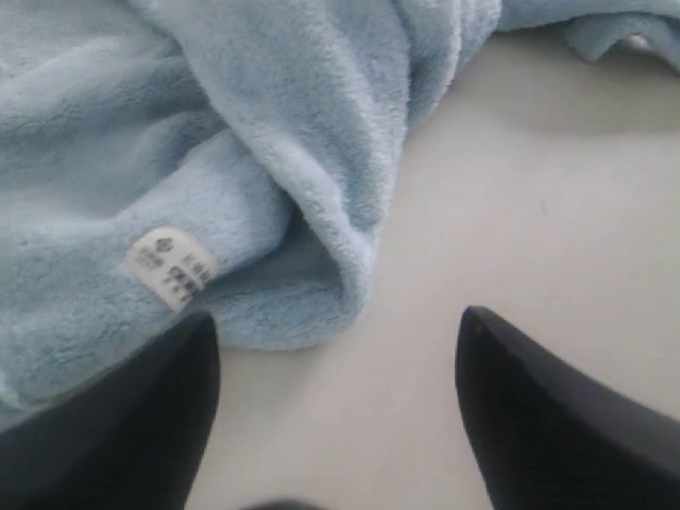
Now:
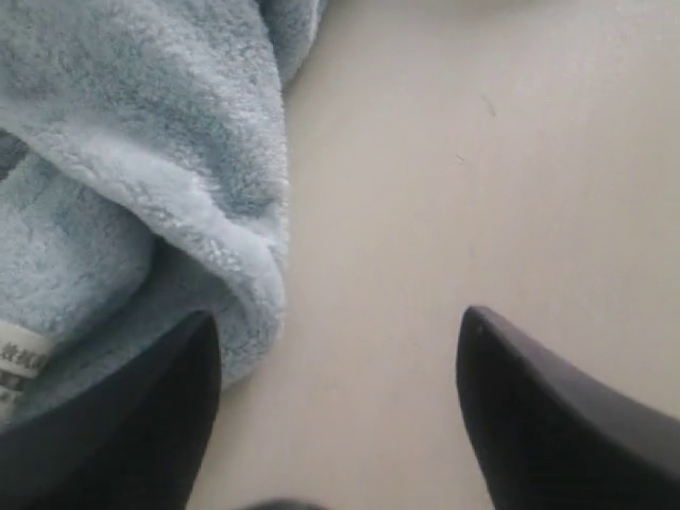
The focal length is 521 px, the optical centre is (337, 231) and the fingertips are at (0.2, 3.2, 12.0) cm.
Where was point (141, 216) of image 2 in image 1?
[301, 205]
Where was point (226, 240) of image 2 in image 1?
[351, 240]
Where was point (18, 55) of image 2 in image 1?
[246, 65]
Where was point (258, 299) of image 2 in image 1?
[358, 287]
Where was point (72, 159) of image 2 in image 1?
[268, 151]
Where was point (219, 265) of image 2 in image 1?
[344, 255]
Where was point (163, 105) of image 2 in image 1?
[329, 131]
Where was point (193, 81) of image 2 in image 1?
[359, 122]
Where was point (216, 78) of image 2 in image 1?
[372, 124]
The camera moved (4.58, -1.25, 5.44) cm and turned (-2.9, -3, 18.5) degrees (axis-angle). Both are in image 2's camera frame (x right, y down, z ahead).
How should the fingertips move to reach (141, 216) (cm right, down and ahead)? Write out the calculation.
In image 1: (301, 205)
Lens distortion: small
Without the rotation = (301, 205) rotated by (2.9, 3, -18.5) degrees = (317, 187)
Shift in x = 317 - 141 = 176 px
Pixels from centre = 317 - 337 = -20 px
Depth = (focal length * move right - pixels from centre * move ahead) / shift = (521 * 4.58 - (-20) * 5.44) / 176 = (2386.18 - (-108.8)) / 176 = 2494.98 / 176 = 14.2 cm
Right of the camera = (x - centre x) * depth / focal length = (141 - 337) * 14.2 / 521 = -5.3 cm
Down from the camera = (y - centre y) * depth / focal length = (216 - 231) * 14.2 / 521 = -0.4 cm
Offset = (right, down, depth) - fingertips = (-5.3, -0.4, 14.2) - (0.2, 3.2, 12.0) = (-5.5, -3.6, 2.2) cm
Between the fingers? no
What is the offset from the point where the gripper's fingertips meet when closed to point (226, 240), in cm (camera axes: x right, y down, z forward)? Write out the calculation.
In image 1: (351, 240)
Lens distortion: small
Without the rotation = (351, 240) rotated by (2.9, 3, -18.5) degrees = (376, 205)
Shift in x = 376 - 226 = 150 px
Pixels from centre = 376 - 337 = 39 px
Depth = (focal length * move right - pixels from centre * move ahead) / shift = (521 * 4.58 - 39 * 5.44) / 150 = (2386.18 - 212.16) / 150 = 2174.02 / 150 = 14.5 cm
Right of the camera = (x - centre x) * depth / focal length = (226 - 337) * 14.5 / 521 = -3.1 cm
Down from the camera = (y - centre y) * depth / focal length = (240 - 231) * 14.5 / 521 = 0.3 cm
Offset = (right, down, depth) - fingertips = (-3.1, 0.3, 14.5) - (0.2, 3.2, 12.0) = (-3.3, -2.9, 2.5) cm
Between the fingers? no
